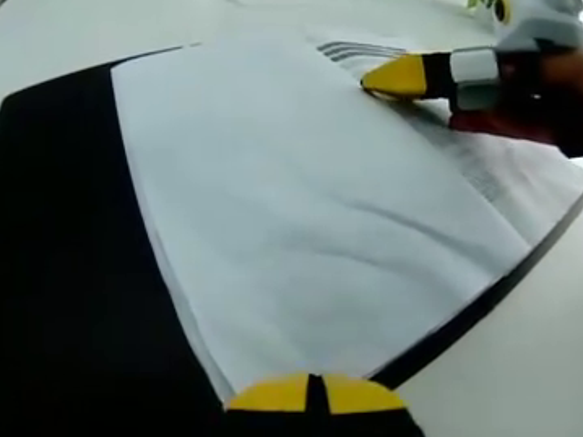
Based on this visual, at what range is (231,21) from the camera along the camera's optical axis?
0.351 meters

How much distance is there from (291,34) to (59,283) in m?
0.311

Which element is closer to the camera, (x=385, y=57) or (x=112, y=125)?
(x=112, y=125)

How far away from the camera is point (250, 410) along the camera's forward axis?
82 millimetres

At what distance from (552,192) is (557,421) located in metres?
0.180

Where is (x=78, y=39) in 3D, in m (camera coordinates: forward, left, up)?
(0.296, 0.246, 0.202)

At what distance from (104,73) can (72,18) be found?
23.5 centimetres

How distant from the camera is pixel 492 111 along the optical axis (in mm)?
206

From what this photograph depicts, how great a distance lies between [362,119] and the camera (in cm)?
23.2

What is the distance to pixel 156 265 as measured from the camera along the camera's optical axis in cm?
14.4

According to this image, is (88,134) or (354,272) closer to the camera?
(354,272)

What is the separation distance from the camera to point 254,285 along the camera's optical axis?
0.471 ft

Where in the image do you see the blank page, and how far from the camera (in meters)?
[293,184], 0.184 meters

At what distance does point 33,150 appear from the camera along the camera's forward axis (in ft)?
0.584

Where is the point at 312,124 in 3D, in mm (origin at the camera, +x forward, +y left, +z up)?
(221, -14, 63)

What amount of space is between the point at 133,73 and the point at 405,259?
0.250 meters

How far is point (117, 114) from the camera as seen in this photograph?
0.211 meters

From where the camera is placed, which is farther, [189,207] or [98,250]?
[189,207]
